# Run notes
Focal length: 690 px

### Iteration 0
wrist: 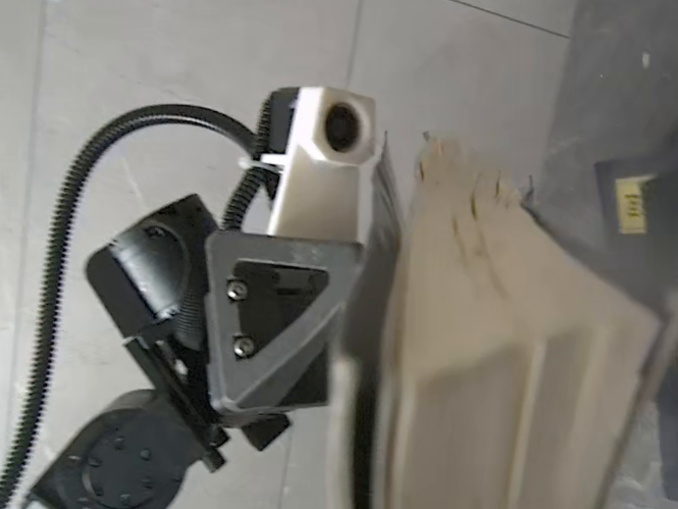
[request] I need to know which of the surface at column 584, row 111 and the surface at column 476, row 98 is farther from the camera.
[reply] the surface at column 476, row 98
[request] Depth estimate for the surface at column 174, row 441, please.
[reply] 370 millimetres
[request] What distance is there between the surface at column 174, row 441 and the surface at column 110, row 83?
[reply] 375 millimetres

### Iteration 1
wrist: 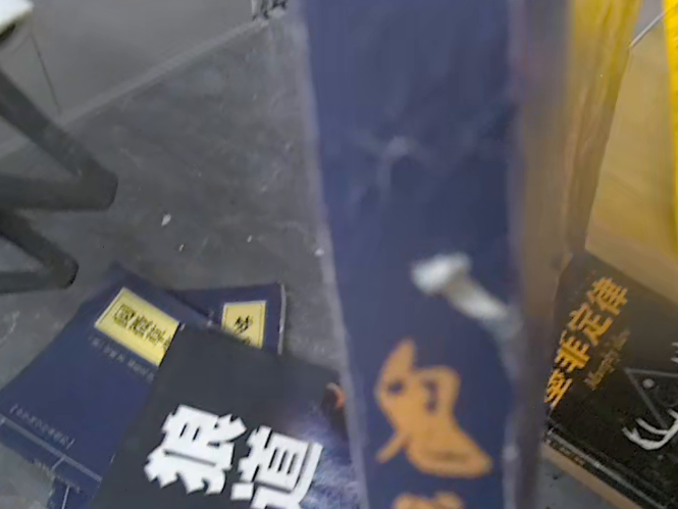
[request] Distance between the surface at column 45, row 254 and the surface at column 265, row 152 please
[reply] 291 millimetres
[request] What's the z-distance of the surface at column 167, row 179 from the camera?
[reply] 645 millimetres
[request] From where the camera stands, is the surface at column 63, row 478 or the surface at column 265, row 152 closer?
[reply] the surface at column 63, row 478
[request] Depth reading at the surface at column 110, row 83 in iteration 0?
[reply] 652 millimetres

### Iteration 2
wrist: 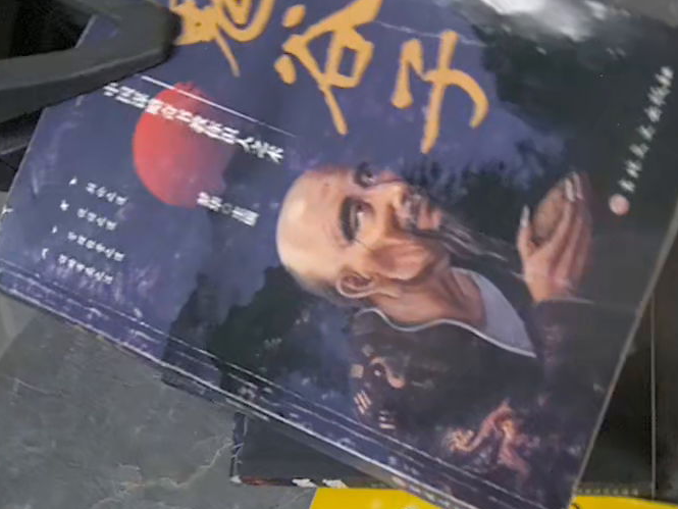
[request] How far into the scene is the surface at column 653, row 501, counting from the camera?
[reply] 268 millimetres
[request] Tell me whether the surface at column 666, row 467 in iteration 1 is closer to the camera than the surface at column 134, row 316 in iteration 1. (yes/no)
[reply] yes
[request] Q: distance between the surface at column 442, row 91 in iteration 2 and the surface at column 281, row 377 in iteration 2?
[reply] 99 millimetres
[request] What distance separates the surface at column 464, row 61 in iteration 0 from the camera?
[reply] 669 millimetres
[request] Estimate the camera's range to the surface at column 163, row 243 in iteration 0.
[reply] 381 millimetres
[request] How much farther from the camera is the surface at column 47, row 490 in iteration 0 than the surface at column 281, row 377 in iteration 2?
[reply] 147 millimetres
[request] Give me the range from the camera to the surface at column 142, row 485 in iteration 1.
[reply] 407 millimetres
